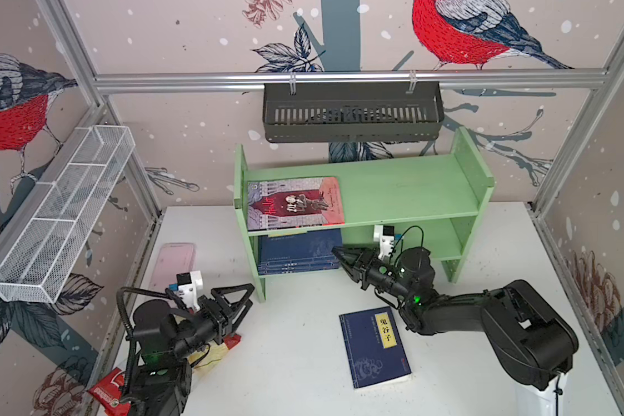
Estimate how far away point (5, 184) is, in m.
0.726
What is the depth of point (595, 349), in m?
0.977
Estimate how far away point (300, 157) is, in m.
1.140
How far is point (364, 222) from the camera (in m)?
0.822
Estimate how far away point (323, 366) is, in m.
0.904
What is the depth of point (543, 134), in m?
1.077
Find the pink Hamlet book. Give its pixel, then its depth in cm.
(272, 203), 84.7 cm
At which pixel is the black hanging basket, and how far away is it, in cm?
(358, 111), 107.1 cm
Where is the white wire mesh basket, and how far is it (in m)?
(33, 269), 0.705 m
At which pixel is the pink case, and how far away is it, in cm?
(172, 259), 107.6 cm
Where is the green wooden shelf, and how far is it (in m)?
(425, 202), 0.871 m
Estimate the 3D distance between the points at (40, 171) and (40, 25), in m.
0.293
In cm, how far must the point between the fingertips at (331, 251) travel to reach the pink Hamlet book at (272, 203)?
16.9
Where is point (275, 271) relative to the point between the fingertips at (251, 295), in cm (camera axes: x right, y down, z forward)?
3.1, -3.9, 11.8
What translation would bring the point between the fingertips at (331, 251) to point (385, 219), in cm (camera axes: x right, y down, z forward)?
10.9, -6.7, -7.9
